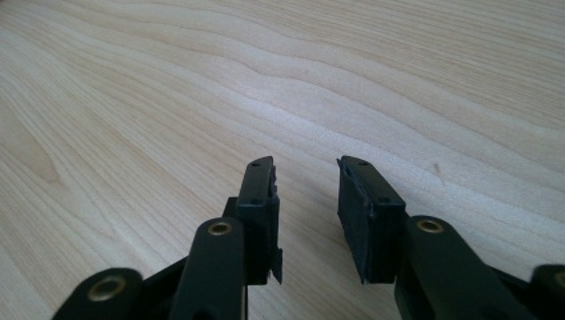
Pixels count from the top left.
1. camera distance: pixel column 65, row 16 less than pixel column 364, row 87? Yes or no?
No.
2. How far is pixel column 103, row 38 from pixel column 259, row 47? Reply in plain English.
From pixel column 103, row 38 to pixel column 259, row 47 it is 4.4 inches.
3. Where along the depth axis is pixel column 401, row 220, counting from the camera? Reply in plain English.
From where the picture was taken, pixel column 401, row 220 is about 2.7 inches away.
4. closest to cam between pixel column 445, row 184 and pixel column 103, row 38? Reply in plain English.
Comparing pixel column 445, row 184 with pixel column 103, row 38, the nearer to the camera is pixel column 445, row 184.
